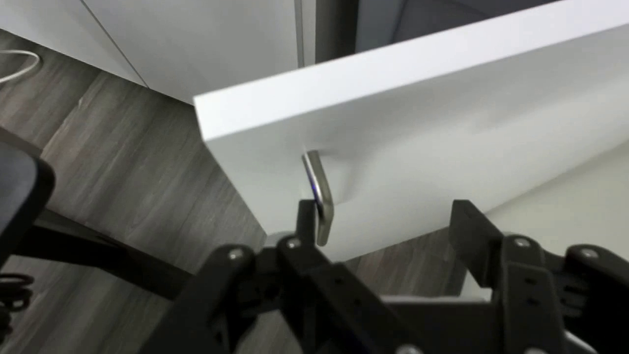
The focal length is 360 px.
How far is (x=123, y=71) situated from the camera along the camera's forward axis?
40.69 inches

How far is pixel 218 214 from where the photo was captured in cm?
109.2

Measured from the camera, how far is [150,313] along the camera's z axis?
99.2 cm

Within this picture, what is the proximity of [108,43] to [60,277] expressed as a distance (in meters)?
0.657

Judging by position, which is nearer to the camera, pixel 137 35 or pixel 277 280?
pixel 277 280

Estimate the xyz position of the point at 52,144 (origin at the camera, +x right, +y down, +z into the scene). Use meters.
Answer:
(-0.832, -0.106, 1.134)

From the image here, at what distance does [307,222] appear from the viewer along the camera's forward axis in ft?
0.457

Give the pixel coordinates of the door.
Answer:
(442, 133)

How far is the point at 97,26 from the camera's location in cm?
82.8

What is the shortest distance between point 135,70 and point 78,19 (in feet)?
0.566

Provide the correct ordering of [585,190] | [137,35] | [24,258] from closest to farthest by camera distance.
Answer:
1. [585,190]
2. [137,35]
3. [24,258]

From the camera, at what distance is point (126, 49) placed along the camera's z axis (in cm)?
88.3

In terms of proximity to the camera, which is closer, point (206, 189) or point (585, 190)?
point (585, 190)

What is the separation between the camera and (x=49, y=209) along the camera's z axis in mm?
1075

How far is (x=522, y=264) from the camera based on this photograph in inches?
4.08

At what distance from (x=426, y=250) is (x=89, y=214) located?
1016mm

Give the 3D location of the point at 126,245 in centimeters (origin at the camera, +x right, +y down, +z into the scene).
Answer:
(-54.7, 19.3, 103.4)

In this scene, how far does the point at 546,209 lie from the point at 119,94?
1250mm
